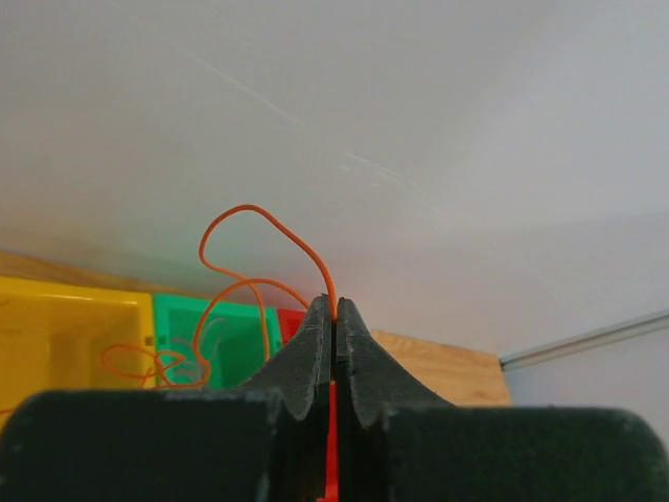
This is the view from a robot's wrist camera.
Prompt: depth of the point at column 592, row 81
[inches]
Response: Roughly 10.7 in

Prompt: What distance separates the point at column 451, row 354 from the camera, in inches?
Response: Roughly 32.6 in

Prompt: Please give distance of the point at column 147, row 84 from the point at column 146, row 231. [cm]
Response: Roughly 14.4 cm

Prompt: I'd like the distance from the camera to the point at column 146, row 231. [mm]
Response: Roughly 342 mm

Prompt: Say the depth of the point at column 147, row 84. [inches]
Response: Roughly 8.9 in

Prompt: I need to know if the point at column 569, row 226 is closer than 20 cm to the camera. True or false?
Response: False

